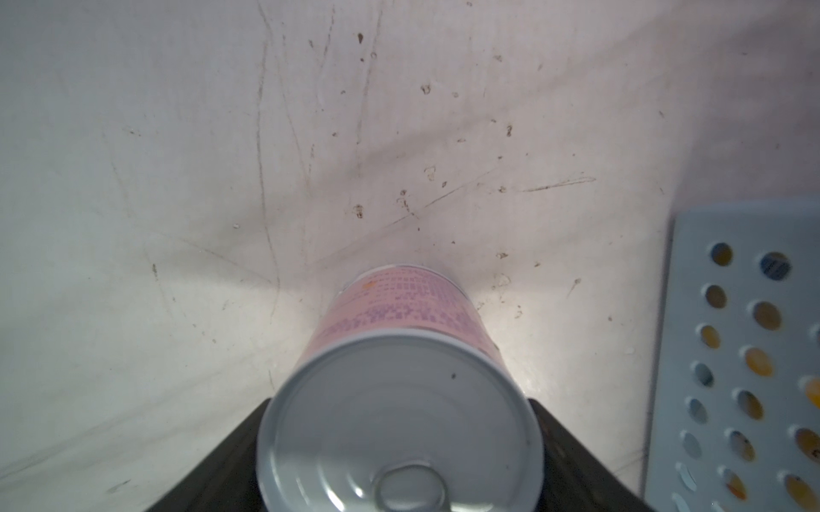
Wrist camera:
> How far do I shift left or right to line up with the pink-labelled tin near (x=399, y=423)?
1 mm left
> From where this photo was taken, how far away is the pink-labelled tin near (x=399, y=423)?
74 mm
